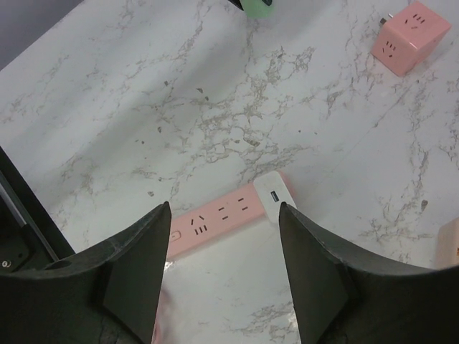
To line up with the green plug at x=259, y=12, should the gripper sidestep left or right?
right
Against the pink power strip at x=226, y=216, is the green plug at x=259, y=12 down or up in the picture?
up
